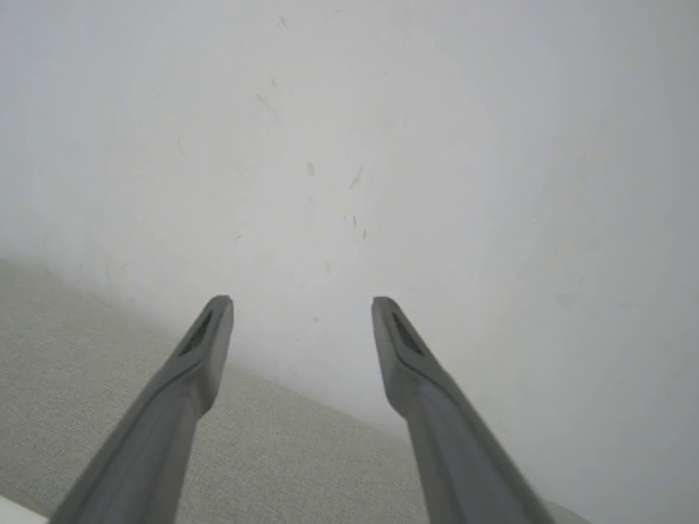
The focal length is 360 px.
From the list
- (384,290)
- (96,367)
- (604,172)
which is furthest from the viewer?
(384,290)

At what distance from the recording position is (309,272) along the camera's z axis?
20.53 inches

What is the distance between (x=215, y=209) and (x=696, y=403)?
67.8cm

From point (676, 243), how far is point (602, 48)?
224 mm

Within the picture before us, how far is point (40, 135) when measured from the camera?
0.536 m

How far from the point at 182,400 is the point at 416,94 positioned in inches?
16.96

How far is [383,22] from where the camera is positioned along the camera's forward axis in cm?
40.5

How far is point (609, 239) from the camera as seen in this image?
17.15 inches

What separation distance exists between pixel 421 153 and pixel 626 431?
45.1 cm

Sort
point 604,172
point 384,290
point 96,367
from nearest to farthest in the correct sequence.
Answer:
point 96,367 < point 604,172 < point 384,290

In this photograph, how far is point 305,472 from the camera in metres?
0.330

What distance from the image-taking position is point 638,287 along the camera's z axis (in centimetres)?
44.6

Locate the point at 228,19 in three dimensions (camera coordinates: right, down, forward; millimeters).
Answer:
(-151, -306, 430)

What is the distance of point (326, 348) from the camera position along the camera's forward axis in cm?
55.5

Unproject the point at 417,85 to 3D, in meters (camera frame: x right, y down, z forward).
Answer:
(0.077, -0.202, 0.420)

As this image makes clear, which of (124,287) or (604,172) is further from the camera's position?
(124,287)

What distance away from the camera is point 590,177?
41.9cm

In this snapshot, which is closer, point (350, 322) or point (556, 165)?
point (556, 165)

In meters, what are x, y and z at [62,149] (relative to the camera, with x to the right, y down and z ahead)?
(-0.476, -0.188, 0.536)

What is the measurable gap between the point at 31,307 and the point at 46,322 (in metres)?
0.039

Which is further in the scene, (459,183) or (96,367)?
(459,183)

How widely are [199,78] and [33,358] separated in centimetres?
39.2

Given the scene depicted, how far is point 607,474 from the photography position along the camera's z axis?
0.528 m
